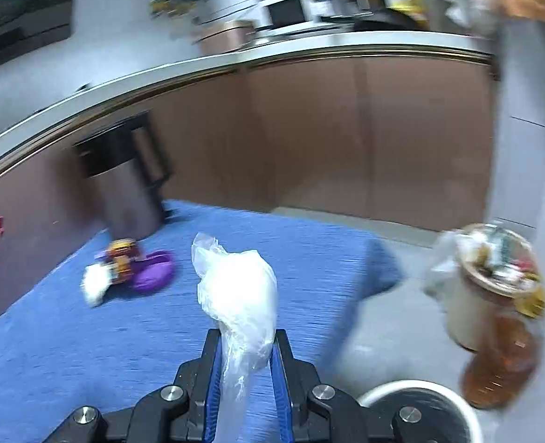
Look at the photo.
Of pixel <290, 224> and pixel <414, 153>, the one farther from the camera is pixel <414, 153>.
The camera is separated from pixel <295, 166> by 1188mm.
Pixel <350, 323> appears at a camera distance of 318mm.
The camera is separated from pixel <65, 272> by 504mm.
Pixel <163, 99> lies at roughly 763mm from the camera.
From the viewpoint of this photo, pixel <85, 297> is 413mm away.
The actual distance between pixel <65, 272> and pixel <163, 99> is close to 557mm.
